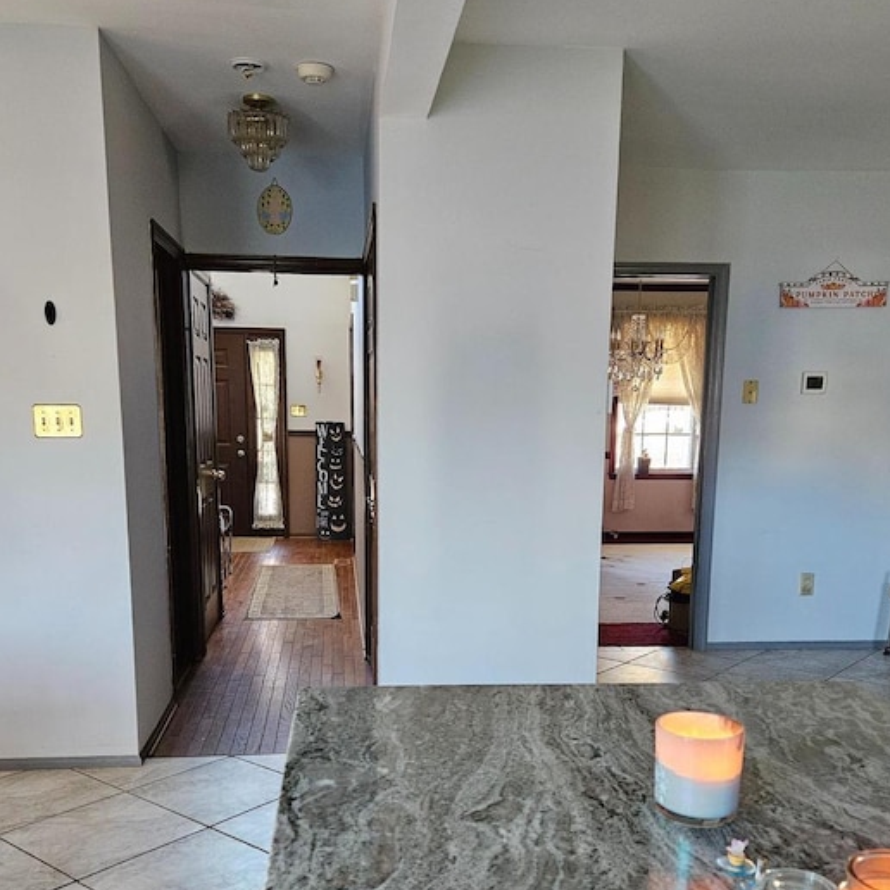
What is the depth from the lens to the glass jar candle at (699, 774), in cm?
103.1
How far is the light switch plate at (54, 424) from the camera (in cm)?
315.4
